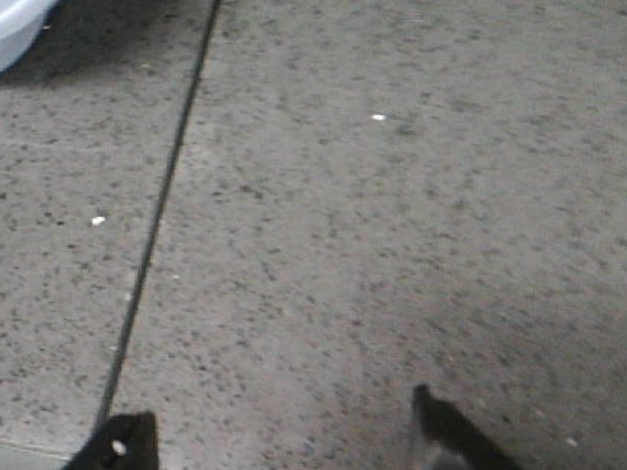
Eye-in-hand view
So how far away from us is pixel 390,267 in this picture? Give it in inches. 10.7 in
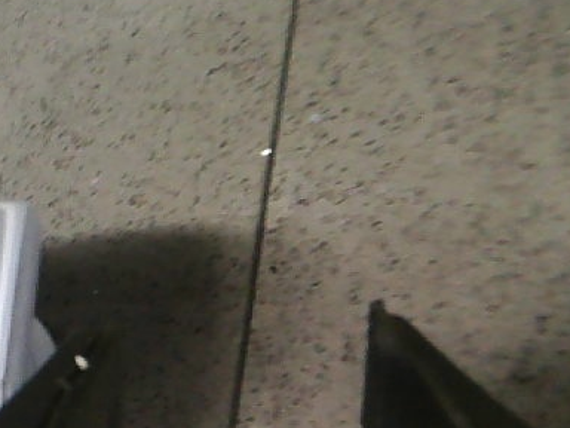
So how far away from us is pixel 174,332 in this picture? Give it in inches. 9.9 in
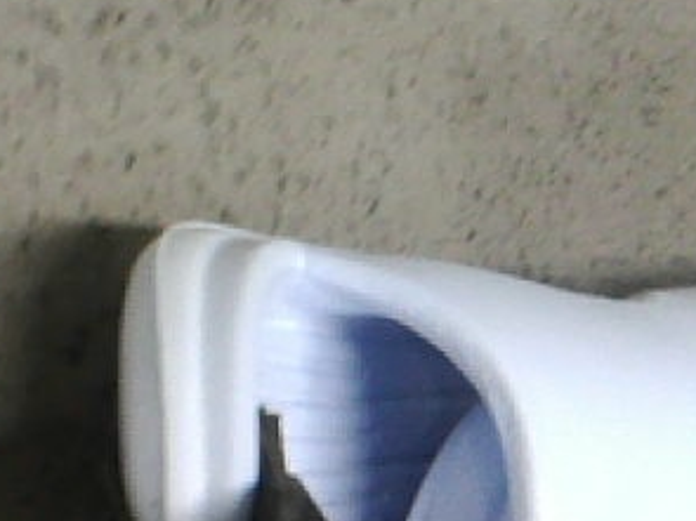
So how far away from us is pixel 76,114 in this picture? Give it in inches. 6.1 in
